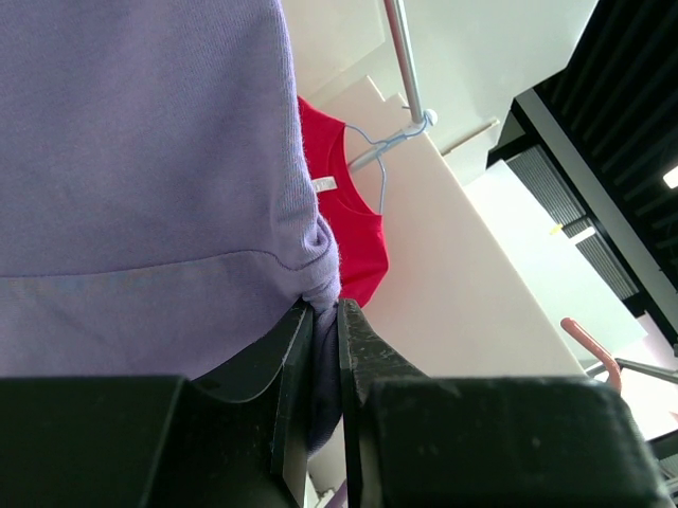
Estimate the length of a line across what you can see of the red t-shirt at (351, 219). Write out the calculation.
Actual span ≈ 33.3 cm
Opposite edges: (325, 114), (371, 295)
Span in the image = sqrt((371 - 325)^2 + (295 - 114)^2) = 187 px
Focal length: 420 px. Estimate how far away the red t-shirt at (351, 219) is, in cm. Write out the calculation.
Distance = focal length * actual span / span in the image = 420 * 33.3 / 187 = 74.8 cm
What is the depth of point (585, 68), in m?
3.04
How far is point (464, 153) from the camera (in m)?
1.74
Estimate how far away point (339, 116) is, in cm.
93.0
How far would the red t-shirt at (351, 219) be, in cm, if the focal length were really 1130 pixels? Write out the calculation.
Distance = focal length * actual span / span in the image = 1130 * 33.3 / 187 = 201.2 cm
